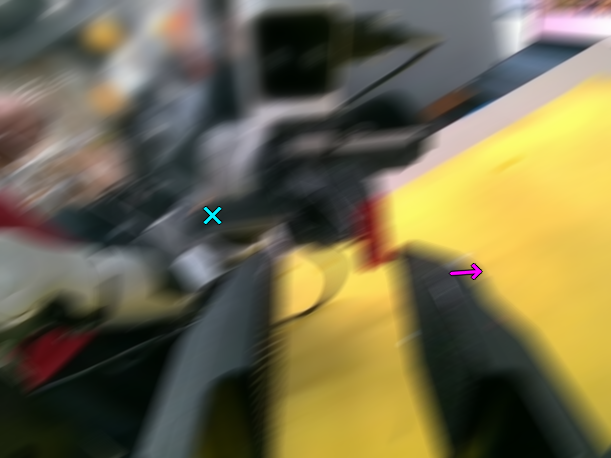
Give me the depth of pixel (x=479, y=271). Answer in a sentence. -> The depth is 36.3 cm.
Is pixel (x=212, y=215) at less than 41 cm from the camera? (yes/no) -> Yes
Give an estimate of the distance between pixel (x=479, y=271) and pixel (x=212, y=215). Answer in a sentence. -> The distance is about 29.1 cm.
